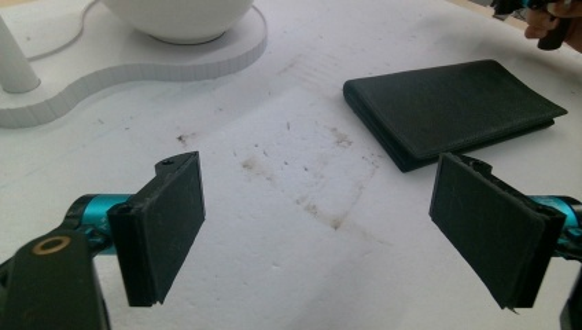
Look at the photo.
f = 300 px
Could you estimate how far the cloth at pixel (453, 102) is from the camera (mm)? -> 253mm
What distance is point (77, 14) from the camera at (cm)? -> 27.0cm
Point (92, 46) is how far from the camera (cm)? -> 23.8cm
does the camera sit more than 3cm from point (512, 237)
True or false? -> True
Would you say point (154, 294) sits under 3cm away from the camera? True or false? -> False
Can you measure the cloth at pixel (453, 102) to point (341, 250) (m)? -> 0.172m
